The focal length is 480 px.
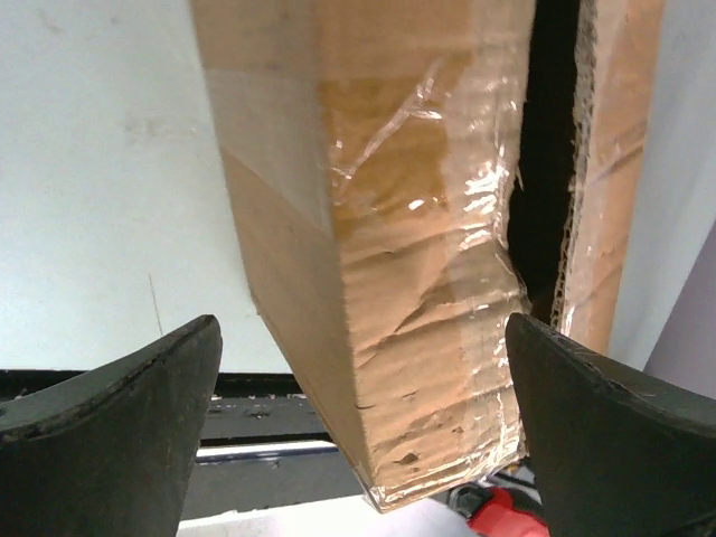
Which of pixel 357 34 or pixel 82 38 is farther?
pixel 82 38

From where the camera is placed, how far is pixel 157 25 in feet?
0.897

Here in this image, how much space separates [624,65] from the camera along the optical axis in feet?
0.495

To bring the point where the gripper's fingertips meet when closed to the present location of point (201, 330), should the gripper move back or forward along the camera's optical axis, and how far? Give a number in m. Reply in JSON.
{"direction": "back", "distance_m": 0.019}

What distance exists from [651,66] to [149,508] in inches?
7.83

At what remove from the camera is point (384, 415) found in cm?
17.2

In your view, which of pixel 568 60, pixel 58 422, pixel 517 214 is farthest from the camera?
pixel 517 214

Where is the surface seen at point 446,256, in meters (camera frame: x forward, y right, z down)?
(0.158, 0.029, -0.004)

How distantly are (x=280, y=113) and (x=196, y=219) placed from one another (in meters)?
0.182

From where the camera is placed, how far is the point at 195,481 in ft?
1.281

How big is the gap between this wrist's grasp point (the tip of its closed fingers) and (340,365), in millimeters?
30

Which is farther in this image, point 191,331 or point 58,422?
point 191,331

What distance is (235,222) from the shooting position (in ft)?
1.085

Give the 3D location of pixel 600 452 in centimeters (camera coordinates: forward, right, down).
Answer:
(8.8, 4.6, 3.5)

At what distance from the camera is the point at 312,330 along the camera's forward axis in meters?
0.200

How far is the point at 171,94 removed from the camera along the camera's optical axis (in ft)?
0.950

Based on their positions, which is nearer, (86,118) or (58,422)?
(58,422)

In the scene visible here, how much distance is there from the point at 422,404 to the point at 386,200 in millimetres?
79

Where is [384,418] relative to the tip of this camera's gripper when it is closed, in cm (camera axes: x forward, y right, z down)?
(2.3, 0.8, 3.6)

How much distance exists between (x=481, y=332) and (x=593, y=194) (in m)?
0.061

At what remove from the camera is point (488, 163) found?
149 mm

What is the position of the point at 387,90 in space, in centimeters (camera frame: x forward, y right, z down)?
(13.1, 0.8, -4.9)

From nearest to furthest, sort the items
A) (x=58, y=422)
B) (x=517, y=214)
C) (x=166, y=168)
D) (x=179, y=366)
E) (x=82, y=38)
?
(x=58, y=422), (x=179, y=366), (x=517, y=214), (x=82, y=38), (x=166, y=168)

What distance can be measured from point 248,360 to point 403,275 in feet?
0.844

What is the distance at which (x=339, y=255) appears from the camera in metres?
0.144

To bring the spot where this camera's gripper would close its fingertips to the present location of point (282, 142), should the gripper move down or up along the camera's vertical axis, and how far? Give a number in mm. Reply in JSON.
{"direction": "up", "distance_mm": 62}

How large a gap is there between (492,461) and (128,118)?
10.57 inches
